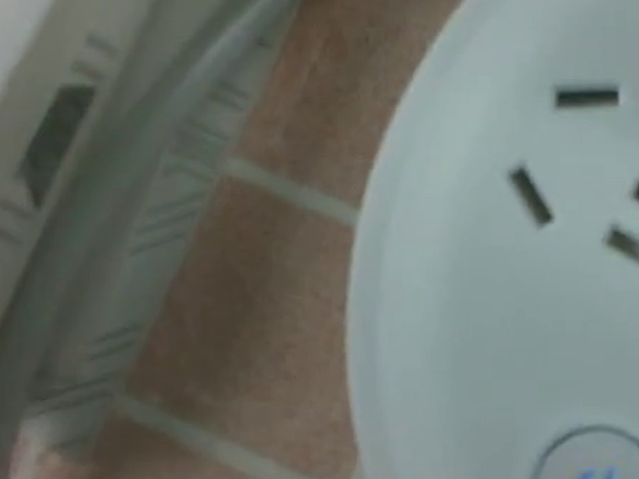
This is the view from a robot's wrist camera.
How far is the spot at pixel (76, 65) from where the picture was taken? 176 mm
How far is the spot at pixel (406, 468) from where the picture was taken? 163 mm
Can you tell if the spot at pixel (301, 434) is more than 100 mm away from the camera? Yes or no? yes
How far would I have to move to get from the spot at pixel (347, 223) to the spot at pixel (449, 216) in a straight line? 30 mm
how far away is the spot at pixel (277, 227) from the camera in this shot 193 mm
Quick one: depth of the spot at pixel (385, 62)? 191 mm
